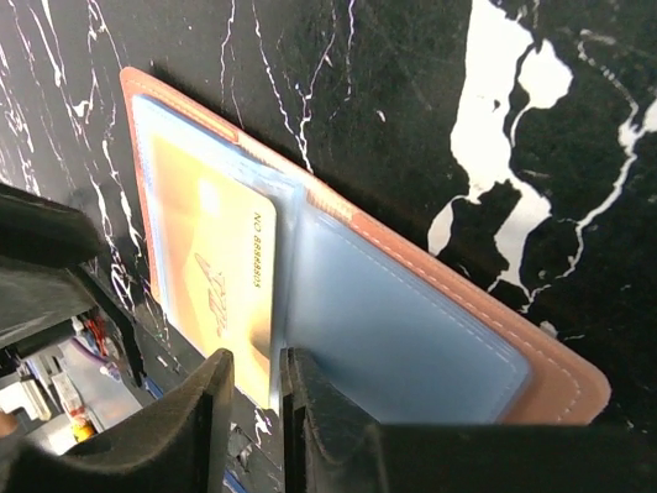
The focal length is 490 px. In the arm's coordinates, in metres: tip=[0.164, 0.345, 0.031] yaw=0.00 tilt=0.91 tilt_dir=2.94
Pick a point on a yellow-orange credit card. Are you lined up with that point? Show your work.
Yellow-orange credit card: pixel (216, 225)
Spot straight below the gripper: (266, 349)
Offset right in the picture ~ -0.024 m
Offset up in the picture ~ 0.033 m
Picture right, in the arm's axes = (cos(yaw), sin(yaw)) = (cos(0.00), sin(0.00)) = (1.000, 0.000)
Picture up, in the arm's axes = (-sin(yaw), cos(yaw)) = (0.000, 1.000)
Move = offset right * picture right + offset up * picture up = -0.024 * (1.000, 0.000) + 0.033 * (0.000, 1.000) = (-0.024, 0.033) m
New position = tip + move = (0.164, 0.345) + (-0.024, 0.033) = (0.140, 0.378) m
Distance to move = sqrt((-0.024)**2 + 0.033**2) = 0.041 m
Lined up (within 0.02 m)? 0.041 >= 0.02, so no
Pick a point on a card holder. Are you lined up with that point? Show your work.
Card holder: pixel (389, 321)
Spot straight below the gripper: (266, 349)
Offset right in the picture ~ 0.037 m
Offset up in the picture ~ 0.036 m
Picture right, in the arm's axes = (cos(yaw), sin(yaw)) = (cos(0.00), sin(0.00)) = (1.000, 0.000)
Picture up, in the arm's axes = (-sin(yaw), cos(yaw)) = (0.000, 1.000)
Move = offset right * picture right + offset up * picture up = 0.037 * (1.000, 0.000) + 0.036 * (0.000, 1.000) = (0.037, 0.036) m
New position = tip + move = (0.164, 0.345) + (0.037, 0.036) = (0.201, 0.381) m
Distance to move = sqrt(0.037**2 + 0.036**2) = 0.052 m
Lined up (within 0.02 m)? 0.052 >= 0.02, so no
